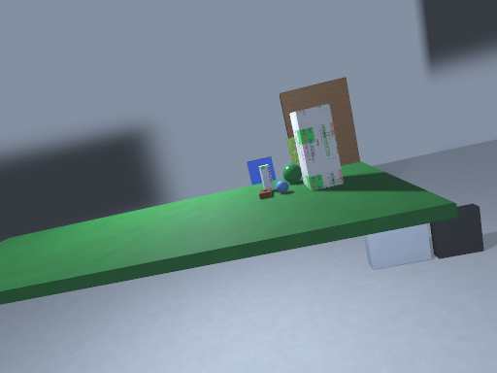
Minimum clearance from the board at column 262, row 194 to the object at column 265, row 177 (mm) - 21 millimeters
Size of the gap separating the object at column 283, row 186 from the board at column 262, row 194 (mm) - 18 millimeters
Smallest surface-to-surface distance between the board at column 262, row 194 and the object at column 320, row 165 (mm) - 108 millimeters
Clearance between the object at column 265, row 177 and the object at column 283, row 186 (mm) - 59 millimeters
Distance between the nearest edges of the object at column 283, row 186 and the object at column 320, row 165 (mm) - 56 millimeters
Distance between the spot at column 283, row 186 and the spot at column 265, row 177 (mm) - 102 millimeters
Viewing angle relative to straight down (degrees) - 80 deg
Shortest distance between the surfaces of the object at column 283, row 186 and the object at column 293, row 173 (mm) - 72 millimeters
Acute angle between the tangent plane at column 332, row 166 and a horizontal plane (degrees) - 90 deg
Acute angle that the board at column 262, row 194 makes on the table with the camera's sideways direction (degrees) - 84 deg
